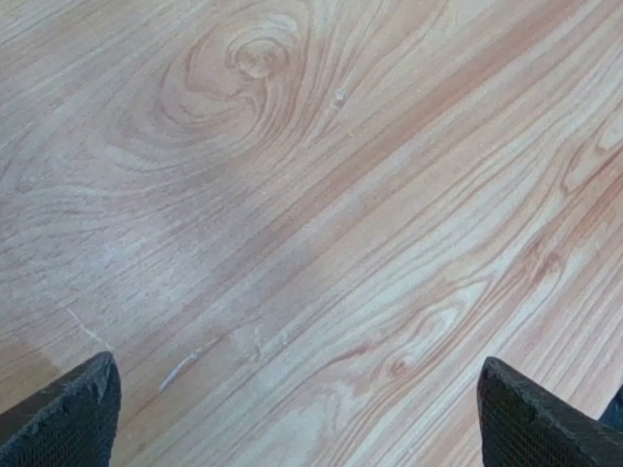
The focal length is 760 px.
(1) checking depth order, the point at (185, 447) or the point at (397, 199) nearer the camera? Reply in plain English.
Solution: Looks like the point at (185, 447).
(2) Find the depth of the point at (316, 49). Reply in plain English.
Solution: I'd estimate 21 centimetres.
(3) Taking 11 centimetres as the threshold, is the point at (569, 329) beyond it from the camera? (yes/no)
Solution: yes
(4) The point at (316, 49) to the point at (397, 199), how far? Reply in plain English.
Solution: About 5 centimetres apart.
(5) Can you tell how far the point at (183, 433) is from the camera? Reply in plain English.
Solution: Estimated at 18 centimetres.
